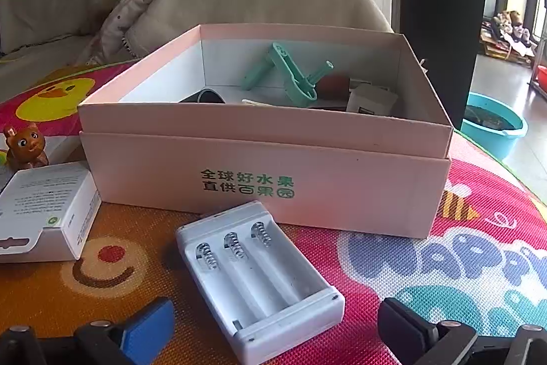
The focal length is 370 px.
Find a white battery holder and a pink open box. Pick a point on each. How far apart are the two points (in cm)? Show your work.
White battery holder: pixel (258, 278), depth ≈ 16.4 cm
Pink open box: pixel (270, 158), depth ≈ 17.9 cm
Gap in the image plane ≈ 5.6 cm
Depth gap = 17.9 − 16.4 = 1.5 cm
Straight-line distance = √(gap in the image plane² + depth gap²) = √(5.6² + 1.5²) = 5.8 cm
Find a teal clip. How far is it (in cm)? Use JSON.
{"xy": [291, 72], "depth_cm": 30.8}
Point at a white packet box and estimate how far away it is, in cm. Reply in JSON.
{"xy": [37, 209], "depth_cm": 18.0}
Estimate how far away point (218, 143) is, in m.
0.18
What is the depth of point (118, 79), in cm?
21.4
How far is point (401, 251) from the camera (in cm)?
18.9
